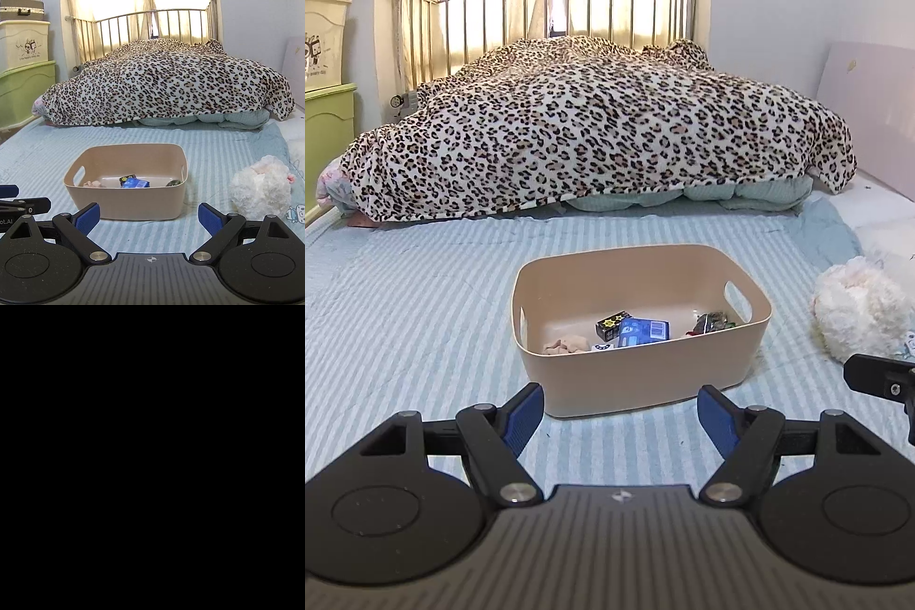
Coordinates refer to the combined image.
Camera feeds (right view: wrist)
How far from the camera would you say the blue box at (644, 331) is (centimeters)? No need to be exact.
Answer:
47 centimeters
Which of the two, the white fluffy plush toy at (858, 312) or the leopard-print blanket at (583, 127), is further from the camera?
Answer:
the leopard-print blanket
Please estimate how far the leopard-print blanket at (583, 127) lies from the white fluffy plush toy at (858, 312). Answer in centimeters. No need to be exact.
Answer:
66 centimeters
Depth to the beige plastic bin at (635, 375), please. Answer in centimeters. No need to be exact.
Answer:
35 centimeters
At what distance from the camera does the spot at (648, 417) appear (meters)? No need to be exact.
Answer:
0.40 meters
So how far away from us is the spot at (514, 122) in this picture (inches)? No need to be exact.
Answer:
29 inches
